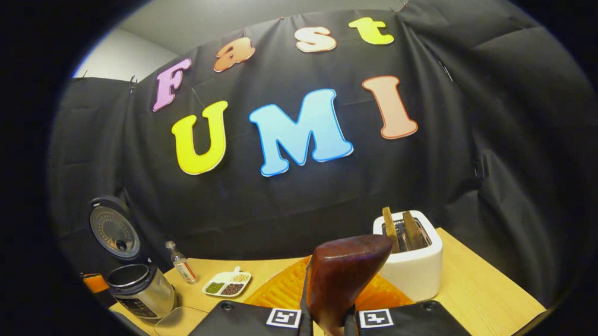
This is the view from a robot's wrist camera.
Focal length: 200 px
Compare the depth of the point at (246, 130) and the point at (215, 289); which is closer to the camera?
point at (215, 289)

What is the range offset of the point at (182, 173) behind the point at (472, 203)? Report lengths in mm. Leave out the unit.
217

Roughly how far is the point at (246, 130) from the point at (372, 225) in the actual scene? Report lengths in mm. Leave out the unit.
649

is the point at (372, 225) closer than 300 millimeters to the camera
nope

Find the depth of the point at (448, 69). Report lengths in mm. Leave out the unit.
547

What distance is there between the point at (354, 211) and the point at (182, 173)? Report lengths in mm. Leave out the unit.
772

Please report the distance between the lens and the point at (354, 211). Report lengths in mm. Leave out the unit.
666

